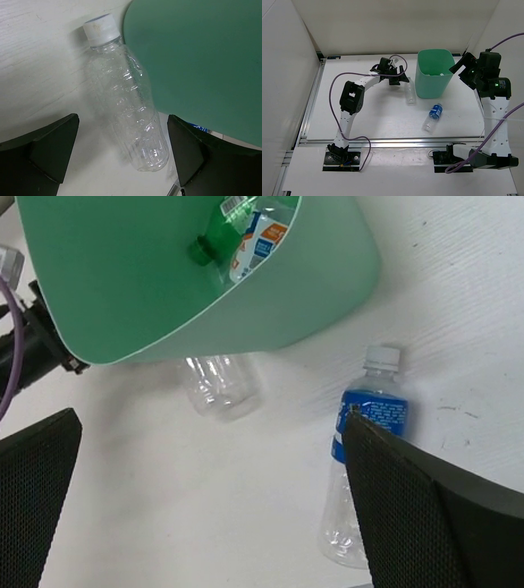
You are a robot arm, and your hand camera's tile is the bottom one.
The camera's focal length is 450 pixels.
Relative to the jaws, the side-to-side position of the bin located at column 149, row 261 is 7.4 centimeters left.
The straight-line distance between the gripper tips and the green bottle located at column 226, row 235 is 37.1 centimeters.
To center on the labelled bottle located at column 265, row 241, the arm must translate right.
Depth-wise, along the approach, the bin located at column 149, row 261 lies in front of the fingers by 27.7 centimeters.
